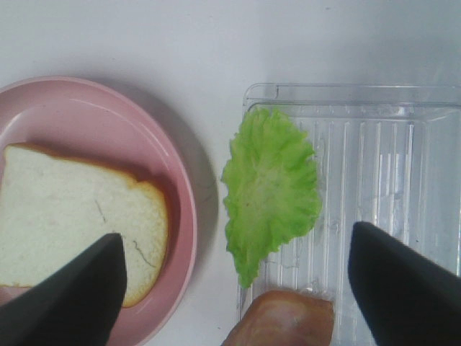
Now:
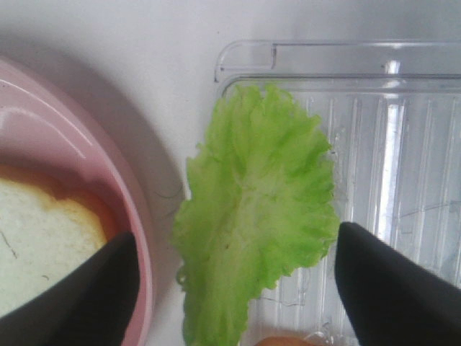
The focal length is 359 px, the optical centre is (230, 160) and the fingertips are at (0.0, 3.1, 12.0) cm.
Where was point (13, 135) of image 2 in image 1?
[109, 143]
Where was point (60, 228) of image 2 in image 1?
[137, 201]
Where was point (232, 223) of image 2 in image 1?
[249, 198]
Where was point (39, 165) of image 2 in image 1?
[123, 163]
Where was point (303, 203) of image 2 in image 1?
[296, 190]
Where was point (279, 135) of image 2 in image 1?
[280, 142]
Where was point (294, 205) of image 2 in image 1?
[290, 191]
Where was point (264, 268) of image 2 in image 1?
[270, 236]
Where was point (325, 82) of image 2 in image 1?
[310, 109]
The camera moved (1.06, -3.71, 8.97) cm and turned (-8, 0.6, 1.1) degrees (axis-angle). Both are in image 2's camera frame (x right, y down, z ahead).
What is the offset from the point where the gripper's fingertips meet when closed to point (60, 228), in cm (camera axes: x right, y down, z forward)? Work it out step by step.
Same point in image 1: (137, 201)
Lens distortion: small
Corrected for the turn = (137, 201) rotated by (8, -0.6, -1.1) degrees = (134, 153)
Parallax in y = 153 - 228 = -75 px
Pixels from centre = 153 - 160 = -7 px
Depth = (focal length * move down - pixels from centre * move ahead) / parallax = (359 * (-3.71) - (-7) * 8.97) / (-75) = (-1331.89 - (-62.79)) / (-75) = -1269.1 / (-75) = 16.9 cm
Right of the camera = (x - centre x) * depth / focal length = (60 - 230) * 16.9 / 359 = -8.0 cm
Down from the camera = (y - centre y) * depth / focal length = (228 - 160) * 16.9 / 359 = 3.2 cm
From the fingertips = (right, down, depth) - fingertips = (-8.0, 3.2, 16.9) - (0.0, 3.1, 12.0) = (-8.0, 0.1, 4.9) cm
Between the fingers? no
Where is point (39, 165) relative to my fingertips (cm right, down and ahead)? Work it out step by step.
Same point in image 1: (123, 163)
Lens distortion: small
Corrected for the turn = (123, 163) rotated by (8, -0.6, -1.1) degrees = (118, 115)
Parallax in x = 118 - 39 = 79 px
Pixels from centre = 118 - 230 = -112 px
Depth = (focal length * move right - pixels from centre * move ahead) / parallax = (359 * 1.06 - (-112) * 8.97) / 79 = (380.54 - (-1004.64)) / 79 = 1385.18 / 79 = 17.5 cm
Right of the camera = (x - centre x) * depth / focal length = (39 - 230) * 17.5 / 359 = -9.3 cm
Down from the camera = (y - centre y) * depth / focal length = (165 - 160) * 17.5 / 359 = 0.2 cm
From the fingertips = (right, down, depth) - fingertips = (-9.3, 0.2, 17.5) - (0.0, 3.1, 12.0) = (-9.3, -2.9, 5.5) cm
Between the fingers? no
